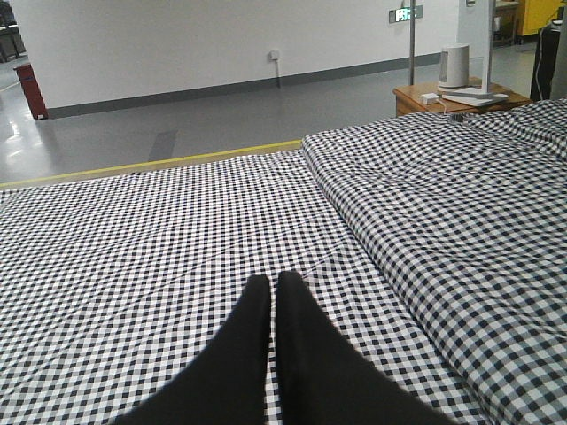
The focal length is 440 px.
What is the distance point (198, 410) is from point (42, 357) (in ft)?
2.731

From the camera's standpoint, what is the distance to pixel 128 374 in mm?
696

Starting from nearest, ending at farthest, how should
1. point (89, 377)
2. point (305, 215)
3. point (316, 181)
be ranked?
point (89, 377)
point (305, 215)
point (316, 181)

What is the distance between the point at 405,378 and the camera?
0.633 meters

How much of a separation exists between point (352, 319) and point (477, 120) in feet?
3.221

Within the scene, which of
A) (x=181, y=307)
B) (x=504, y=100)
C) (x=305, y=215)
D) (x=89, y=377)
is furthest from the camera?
(x=504, y=100)

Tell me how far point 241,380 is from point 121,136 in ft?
13.012

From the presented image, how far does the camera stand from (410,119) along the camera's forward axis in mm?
1399

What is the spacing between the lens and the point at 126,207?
4.151 feet

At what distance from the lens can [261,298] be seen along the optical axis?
0.100 meters

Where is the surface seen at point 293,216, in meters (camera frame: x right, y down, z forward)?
(0.049, 0.057, 1.098)

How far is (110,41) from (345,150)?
3.765 metres

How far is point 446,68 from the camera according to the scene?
1929 millimetres

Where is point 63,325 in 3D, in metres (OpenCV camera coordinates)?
(-0.393, 0.245, 0.824)

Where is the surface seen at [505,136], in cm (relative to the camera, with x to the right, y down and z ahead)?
(65.1, -16.1, 124.9)

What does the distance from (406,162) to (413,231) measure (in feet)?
1.215

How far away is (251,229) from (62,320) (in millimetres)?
439

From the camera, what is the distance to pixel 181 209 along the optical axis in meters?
1.215

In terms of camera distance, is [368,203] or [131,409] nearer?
[131,409]

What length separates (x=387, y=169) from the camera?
115.8 centimetres

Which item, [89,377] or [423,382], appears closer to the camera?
[423,382]

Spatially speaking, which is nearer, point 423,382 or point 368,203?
point 423,382

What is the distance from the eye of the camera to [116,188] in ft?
4.638
